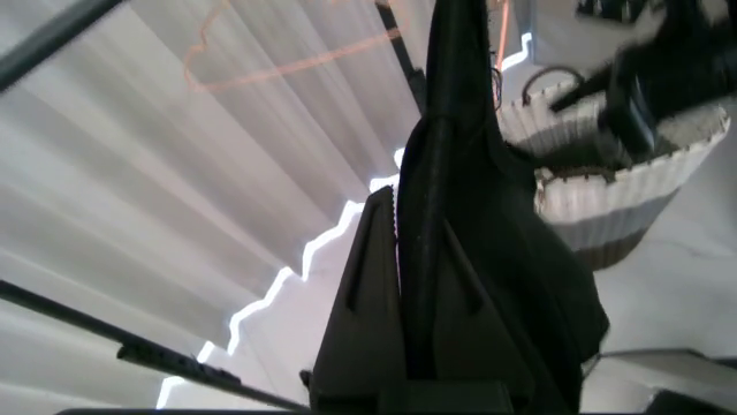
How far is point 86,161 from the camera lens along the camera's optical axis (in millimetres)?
931

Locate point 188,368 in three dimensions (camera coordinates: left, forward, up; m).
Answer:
(0.329, 0.703, -0.299)

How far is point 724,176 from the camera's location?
1.054 m

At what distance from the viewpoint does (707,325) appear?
2.901ft

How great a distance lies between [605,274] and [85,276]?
1.455 m

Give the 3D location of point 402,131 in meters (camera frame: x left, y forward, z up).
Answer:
(-0.160, 1.535, 0.316)

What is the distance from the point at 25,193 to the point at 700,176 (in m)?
1.796

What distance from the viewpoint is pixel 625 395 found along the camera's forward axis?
0.676 m

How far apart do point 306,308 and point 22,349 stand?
2.690 ft

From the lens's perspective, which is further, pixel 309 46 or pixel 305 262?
pixel 305 262

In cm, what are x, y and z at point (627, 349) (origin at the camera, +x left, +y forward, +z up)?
(-65.9, 92.5, -35.1)

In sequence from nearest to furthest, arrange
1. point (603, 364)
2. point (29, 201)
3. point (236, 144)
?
point (603, 364), point (29, 201), point (236, 144)

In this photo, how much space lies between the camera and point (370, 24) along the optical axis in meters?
1.244

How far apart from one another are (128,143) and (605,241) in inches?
48.68

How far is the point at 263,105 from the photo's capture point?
1149 mm

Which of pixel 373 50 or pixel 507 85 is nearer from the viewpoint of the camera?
pixel 373 50

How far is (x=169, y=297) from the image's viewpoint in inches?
49.05

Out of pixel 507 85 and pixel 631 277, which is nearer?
pixel 631 277

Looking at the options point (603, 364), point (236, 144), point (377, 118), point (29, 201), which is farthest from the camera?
point (377, 118)

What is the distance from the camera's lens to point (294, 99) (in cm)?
120.0

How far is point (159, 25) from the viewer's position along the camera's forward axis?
35.32 inches

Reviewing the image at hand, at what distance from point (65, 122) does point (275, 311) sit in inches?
35.60

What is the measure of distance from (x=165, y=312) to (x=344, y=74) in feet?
3.279
